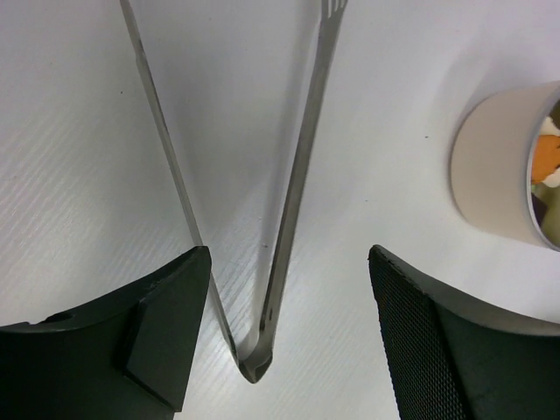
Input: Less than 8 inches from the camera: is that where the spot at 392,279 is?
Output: Yep
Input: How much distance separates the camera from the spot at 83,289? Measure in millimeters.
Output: 184 millimeters
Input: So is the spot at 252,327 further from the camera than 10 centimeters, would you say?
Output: Yep
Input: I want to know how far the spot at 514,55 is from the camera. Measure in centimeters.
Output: 26.9 centimeters
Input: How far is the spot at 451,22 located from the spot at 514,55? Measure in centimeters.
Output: 6.8 centimeters
